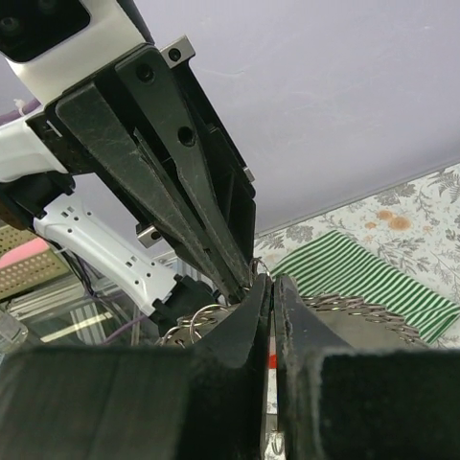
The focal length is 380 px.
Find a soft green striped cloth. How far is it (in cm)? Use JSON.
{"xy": [332, 264], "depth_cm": 67.1}
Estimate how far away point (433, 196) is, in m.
0.752
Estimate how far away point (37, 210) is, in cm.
47.0
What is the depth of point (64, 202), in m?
0.491
